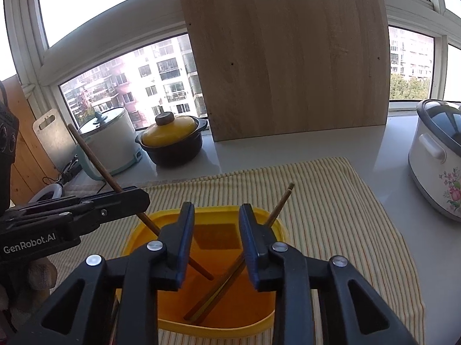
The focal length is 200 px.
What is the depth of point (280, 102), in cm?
48.4
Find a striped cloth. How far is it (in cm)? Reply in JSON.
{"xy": [331, 214], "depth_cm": 28.7}
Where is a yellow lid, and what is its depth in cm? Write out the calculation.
Pixel: (170, 129)
Opposite edges: (141, 141), (190, 116)
Apparent size = sqrt((190 - 141)**2 + (141 - 116)**2) = 55 px
Real size ~ 14.0 cm
Depth = focal length * real size / apparent size = 200 * 14.0 / 55 = 50.9 cm
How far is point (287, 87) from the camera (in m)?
0.460
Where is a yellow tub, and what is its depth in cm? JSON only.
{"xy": [245, 311], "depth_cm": 20.0}
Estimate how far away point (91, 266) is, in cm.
6.1
